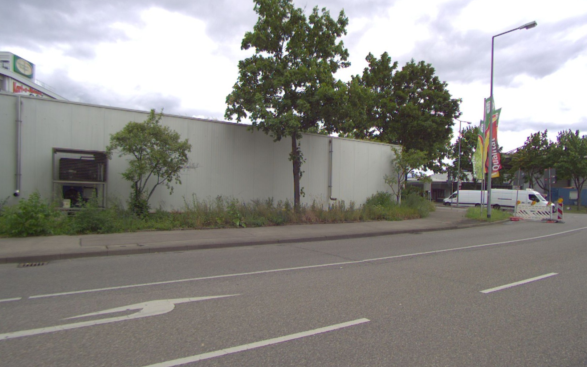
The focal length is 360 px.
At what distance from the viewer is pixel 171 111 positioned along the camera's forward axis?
52.2 ft

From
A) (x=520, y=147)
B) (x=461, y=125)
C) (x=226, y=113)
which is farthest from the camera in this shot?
(x=461, y=125)

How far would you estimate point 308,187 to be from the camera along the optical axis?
20.2 metres

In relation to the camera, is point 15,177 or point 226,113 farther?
point 226,113

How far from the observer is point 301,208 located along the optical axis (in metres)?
16.3

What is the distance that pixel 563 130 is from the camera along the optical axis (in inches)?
2308

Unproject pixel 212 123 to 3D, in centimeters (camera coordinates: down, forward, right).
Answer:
(-274, 1704, -387)

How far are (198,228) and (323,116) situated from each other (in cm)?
651

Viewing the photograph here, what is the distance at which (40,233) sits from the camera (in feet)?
33.4

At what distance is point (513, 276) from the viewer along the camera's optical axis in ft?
23.0

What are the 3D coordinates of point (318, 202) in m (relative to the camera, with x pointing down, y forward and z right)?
(1.06, 20.70, 1.46)

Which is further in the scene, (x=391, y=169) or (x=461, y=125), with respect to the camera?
(x=461, y=125)

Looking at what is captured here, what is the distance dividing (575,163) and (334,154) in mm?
50780

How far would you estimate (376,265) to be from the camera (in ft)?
25.6

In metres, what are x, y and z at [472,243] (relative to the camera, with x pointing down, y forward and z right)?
(1.88, 11.84, 5.85)

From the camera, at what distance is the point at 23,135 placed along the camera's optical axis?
12930 millimetres

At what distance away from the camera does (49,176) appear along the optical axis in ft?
38.9

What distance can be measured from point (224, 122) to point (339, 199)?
6.91 meters

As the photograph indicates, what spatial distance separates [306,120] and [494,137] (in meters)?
15.0

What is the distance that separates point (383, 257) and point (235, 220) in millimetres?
6733

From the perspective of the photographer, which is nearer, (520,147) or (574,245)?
(574,245)

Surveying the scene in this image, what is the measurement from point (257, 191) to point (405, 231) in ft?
24.7

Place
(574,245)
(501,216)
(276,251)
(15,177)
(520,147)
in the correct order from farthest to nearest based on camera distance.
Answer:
(520,147) → (501,216) → (15,177) → (574,245) → (276,251)
